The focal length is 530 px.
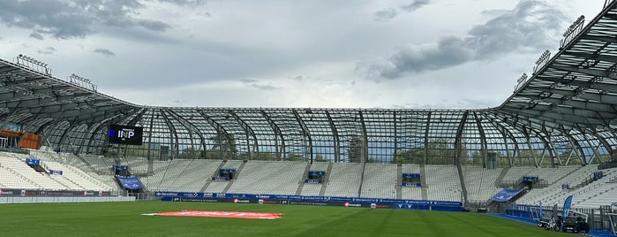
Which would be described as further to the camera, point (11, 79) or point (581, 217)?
point (11, 79)

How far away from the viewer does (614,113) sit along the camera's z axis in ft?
163

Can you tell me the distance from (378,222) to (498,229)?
25.8ft

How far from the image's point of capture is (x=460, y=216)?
56.3 metres

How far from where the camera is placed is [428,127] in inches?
3147

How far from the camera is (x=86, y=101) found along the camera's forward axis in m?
66.6

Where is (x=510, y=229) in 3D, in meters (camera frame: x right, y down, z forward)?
(13.20, 7.23, 34.59)

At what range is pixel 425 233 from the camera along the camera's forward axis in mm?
27578

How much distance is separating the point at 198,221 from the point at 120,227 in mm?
6916

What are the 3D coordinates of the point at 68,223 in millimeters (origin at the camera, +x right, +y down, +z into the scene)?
(-11691, 5093, 25797)

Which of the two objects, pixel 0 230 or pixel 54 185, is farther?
pixel 54 185

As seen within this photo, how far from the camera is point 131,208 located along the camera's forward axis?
47.5 metres

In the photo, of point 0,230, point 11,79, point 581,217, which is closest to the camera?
point 0,230

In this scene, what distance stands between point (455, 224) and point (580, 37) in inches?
606

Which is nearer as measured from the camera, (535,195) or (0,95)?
(0,95)

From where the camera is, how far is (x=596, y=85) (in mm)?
40531

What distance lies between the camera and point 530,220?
48938mm

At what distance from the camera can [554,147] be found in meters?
76.8

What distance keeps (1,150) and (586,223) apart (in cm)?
6697

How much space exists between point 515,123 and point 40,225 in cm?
6522

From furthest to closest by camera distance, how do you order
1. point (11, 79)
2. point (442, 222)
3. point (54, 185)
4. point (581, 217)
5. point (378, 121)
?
point (378, 121), point (54, 185), point (11, 79), point (442, 222), point (581, 217)

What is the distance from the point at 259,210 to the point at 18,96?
3078 cm

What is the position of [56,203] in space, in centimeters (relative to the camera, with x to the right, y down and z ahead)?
(-2548, 863, 5366)
